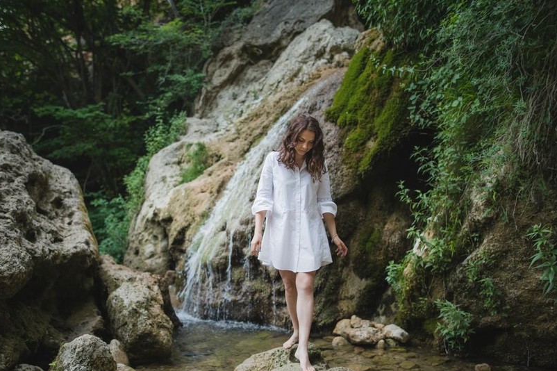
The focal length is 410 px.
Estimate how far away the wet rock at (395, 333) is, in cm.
448.4
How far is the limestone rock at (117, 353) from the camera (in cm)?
426.6
